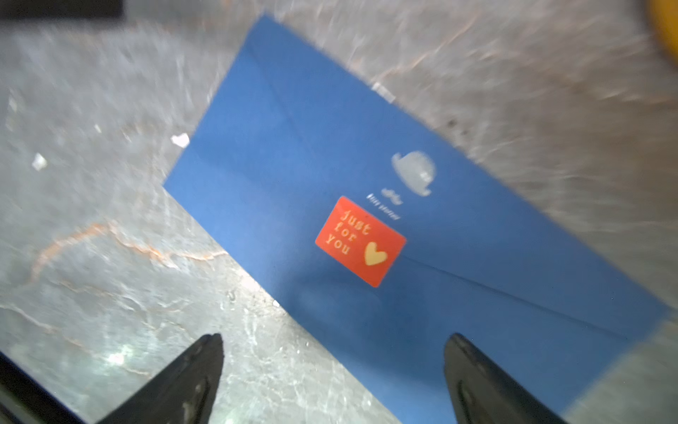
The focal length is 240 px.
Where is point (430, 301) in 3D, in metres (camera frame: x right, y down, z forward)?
(0.047, 0.040, 0.113)

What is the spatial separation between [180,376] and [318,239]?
73 millimetres

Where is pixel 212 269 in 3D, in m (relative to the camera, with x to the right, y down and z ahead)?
(-0.070, 0.032, 0.137)

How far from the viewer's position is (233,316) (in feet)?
0.443

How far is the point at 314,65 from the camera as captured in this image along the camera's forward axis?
0.124 meters

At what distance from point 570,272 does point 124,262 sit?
0.239m

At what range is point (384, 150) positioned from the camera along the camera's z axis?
0.117 meters

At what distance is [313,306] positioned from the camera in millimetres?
125

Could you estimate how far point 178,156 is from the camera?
14.2 cm

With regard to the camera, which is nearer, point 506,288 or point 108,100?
point 506,288

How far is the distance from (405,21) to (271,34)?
70 mm

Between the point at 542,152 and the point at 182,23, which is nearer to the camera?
the point at 542,152

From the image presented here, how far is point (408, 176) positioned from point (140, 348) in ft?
0.616

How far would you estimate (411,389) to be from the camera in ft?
0.377

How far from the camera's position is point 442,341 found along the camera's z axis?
112 mm

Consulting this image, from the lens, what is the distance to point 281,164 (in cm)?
12.8

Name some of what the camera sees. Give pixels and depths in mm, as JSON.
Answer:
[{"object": "navy envelope", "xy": [311, 154], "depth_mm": 125}]
